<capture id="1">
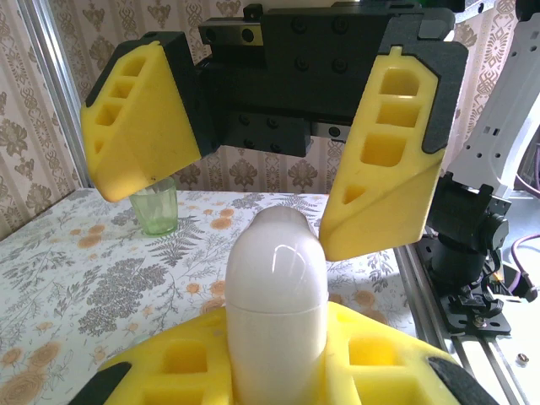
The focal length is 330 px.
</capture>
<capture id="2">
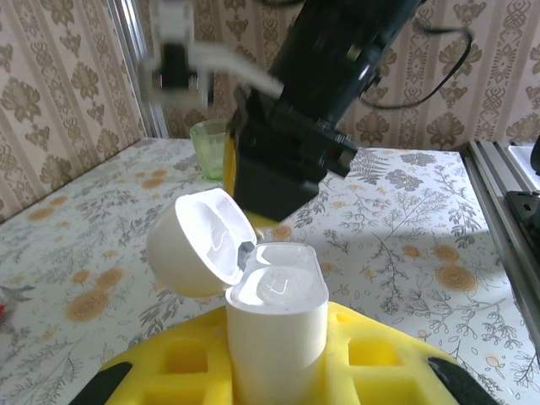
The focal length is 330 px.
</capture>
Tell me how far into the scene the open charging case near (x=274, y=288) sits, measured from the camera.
6.8cm
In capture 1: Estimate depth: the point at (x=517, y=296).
43.6cm
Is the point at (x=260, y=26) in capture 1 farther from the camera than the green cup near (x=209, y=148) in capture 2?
nope
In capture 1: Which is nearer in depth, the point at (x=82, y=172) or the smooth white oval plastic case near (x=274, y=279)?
the smooth white oval plastic case near (x=274, y=279)
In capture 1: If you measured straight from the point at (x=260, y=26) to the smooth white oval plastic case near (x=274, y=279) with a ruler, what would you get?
11.3cm
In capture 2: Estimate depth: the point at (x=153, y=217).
50.1cm
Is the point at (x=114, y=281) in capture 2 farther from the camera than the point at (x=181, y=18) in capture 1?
nope
